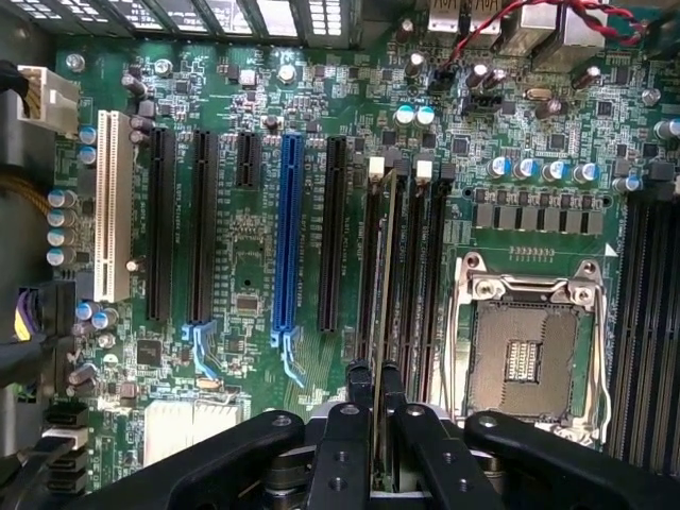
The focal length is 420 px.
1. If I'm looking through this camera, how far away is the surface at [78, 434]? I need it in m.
0.203 meters from the camera.
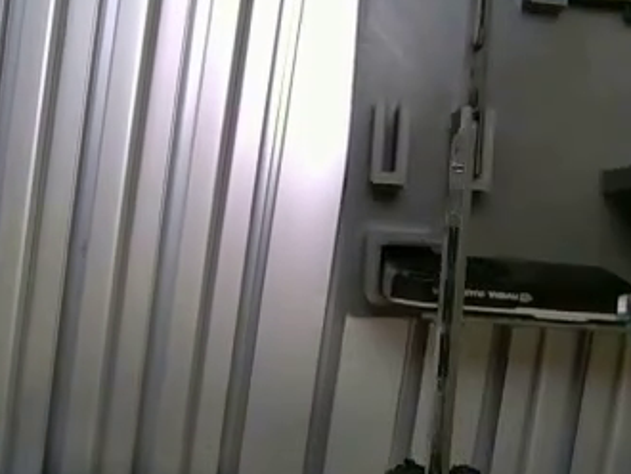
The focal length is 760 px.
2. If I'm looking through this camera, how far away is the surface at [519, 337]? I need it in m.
0.348 meters from the camera.
